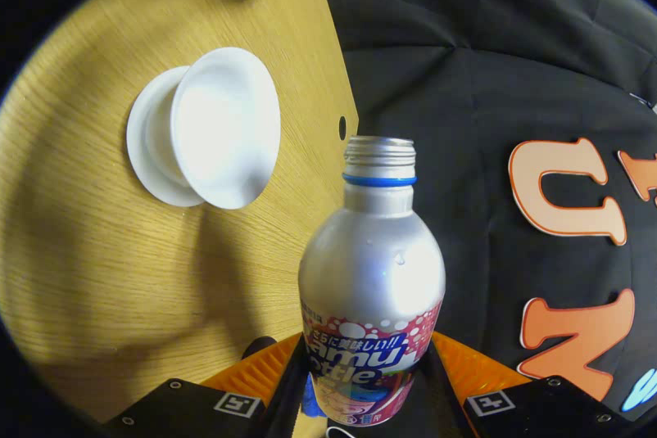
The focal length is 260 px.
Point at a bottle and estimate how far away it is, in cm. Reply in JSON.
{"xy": [372, 278], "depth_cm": 8.6}
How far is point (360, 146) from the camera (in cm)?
8.9
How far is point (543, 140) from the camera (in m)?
0.484
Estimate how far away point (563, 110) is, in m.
0.478
